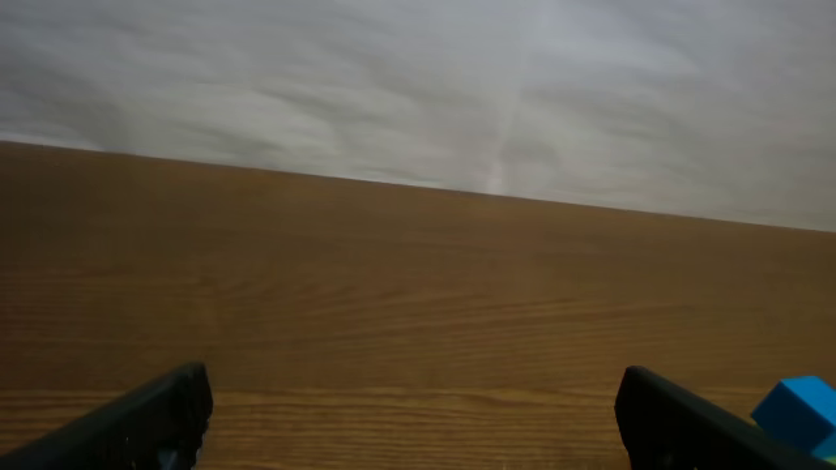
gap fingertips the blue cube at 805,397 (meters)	0.262
